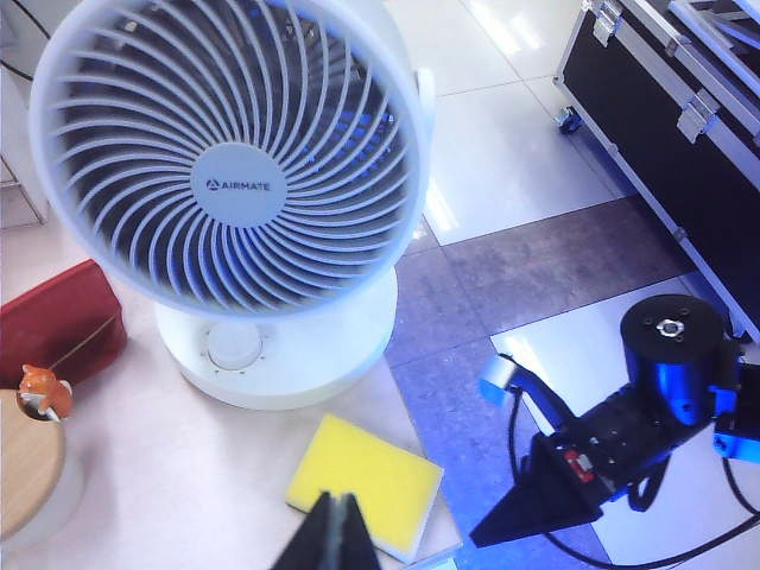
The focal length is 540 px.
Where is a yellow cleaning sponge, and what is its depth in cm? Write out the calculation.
Position in the image: (366, 485)
Edge pixels: (304, 455), (427, 517)
Size in the image = √((427 − 304)² + (517 − 455)²) = 138 px
Physical size ≈ 10.1 cm
Distance = focal length × physical size ÷ size in the image = 540 × 10.1 ÷ 138 = 39.5 cm
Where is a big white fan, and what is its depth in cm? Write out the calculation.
Position in the image: (232, 178)
Edge pixels: (52, 204), (422, 204)
Size in the image = 422 − 52 = 370 px
Physical size ≈ 18.5 cm
Distance = focal length × physical size ÷ size in the image = 540 × 18.5 ÷ 370 = 27.0 cm
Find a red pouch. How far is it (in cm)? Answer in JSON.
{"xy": [59, 322], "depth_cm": 41.1}
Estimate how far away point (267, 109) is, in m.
0.24
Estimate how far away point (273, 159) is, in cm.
26.0
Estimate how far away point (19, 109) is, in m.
0.52
